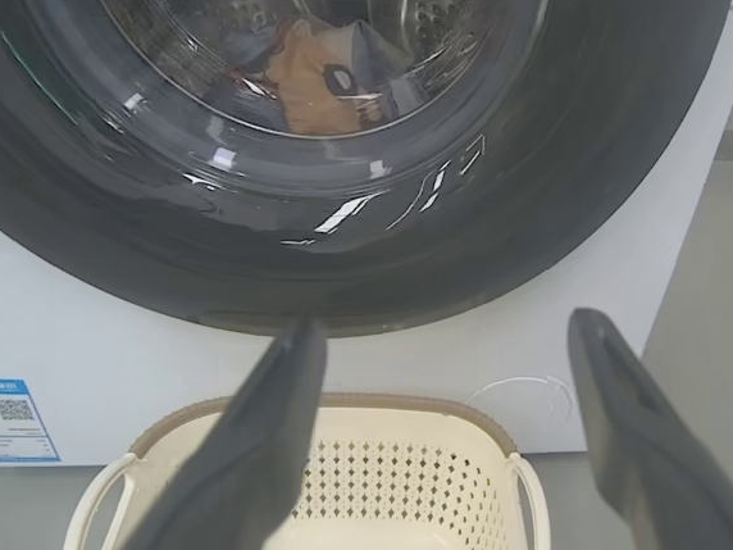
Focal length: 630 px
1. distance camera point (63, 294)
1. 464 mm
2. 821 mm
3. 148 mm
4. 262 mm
1
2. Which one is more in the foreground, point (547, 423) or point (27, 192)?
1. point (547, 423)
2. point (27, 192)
2
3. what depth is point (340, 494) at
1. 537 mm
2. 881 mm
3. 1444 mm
1
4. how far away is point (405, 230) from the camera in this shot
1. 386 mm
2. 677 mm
1
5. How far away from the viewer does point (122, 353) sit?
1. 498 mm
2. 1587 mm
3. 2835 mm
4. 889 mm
1
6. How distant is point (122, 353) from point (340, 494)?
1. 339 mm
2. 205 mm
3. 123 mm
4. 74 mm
2
